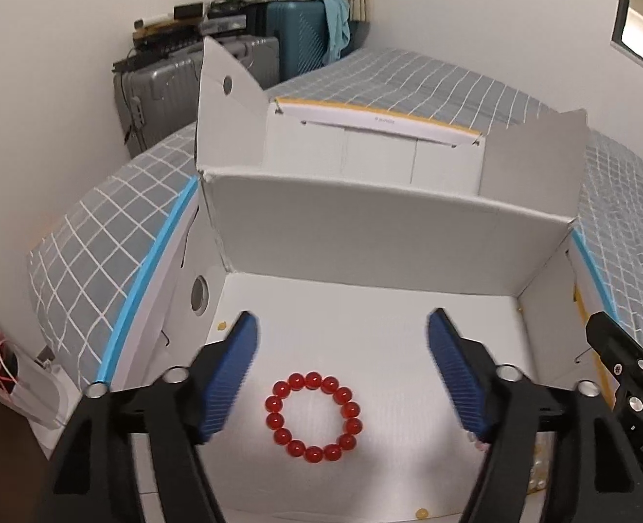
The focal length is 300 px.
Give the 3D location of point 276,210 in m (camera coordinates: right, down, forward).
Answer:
(-0.036, -0.040, 0.233)

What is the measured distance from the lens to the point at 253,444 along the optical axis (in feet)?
0.65

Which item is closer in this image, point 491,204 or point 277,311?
point 491,204

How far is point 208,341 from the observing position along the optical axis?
0.25 metres

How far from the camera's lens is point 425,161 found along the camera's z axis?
416 mm

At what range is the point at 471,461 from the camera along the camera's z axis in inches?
7.31

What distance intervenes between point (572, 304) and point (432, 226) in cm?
15.6

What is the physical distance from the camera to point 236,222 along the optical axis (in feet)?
0.81

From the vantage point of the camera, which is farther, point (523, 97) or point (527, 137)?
point (523, 97)

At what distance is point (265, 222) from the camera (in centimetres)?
24.3

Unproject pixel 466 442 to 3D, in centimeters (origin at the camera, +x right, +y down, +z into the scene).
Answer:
(11.9, 15.6, 19.7)

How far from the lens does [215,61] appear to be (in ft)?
0.67

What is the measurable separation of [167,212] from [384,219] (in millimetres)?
277

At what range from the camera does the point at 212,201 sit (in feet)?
0.75

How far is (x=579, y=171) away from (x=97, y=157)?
1029mm

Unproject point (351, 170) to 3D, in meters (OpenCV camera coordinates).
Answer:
(0.044, -0.134, 0.423)

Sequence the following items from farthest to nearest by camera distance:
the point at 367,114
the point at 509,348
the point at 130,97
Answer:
the point at 130,97
the point at 367,114
the point at 509,348

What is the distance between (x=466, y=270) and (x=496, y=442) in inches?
9.61

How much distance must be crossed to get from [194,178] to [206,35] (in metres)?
0.72

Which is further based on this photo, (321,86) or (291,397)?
(321,86)

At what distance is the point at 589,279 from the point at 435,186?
0.934 feet

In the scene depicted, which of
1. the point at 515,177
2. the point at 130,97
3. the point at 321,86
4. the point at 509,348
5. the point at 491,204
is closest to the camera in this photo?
the point at 491,204

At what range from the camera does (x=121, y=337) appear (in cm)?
12.9
